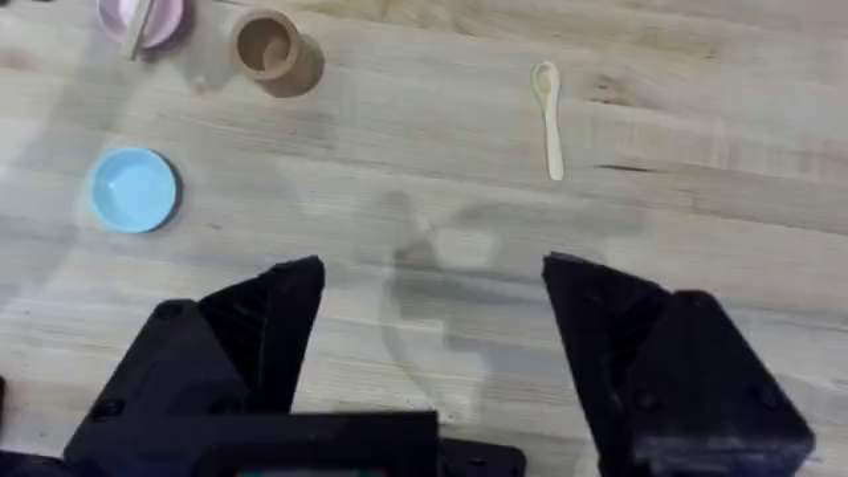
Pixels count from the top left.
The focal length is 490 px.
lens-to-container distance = 43.5 cm
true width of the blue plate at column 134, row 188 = 8.4 cm
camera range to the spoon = 45.6 cm
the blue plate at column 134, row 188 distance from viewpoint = 45.0 cm
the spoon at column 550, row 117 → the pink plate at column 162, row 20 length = 37.0 cm
